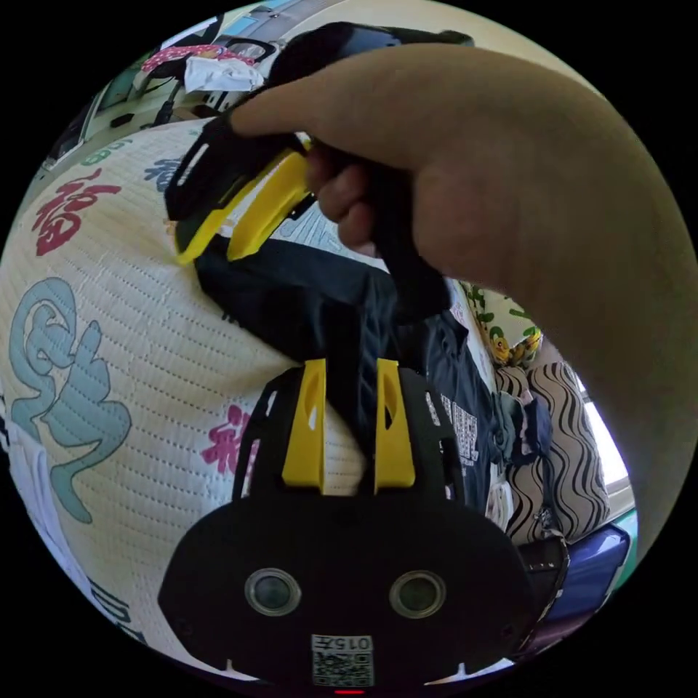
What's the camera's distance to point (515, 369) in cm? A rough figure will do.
Judging by eye, point (515, 369) is 121cm from the camera.
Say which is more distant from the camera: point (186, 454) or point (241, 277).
Of the two, point (186, 454) and point (241, 277), the farther is point (241, 277).
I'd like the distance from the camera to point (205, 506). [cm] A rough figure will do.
The distance from the camera to point (205, 506) is 10cm.
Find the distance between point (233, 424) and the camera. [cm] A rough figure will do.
The estimated depth of point (233, 424) from the camera is 14cm.
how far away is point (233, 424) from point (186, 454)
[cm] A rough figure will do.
Straight-line distance, point (186, 454) to point (233, 424): 5cm.
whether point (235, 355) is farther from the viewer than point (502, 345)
no
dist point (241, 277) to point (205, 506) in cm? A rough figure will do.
The distance from point (241, 277) to point (205, 506) is 20cm.
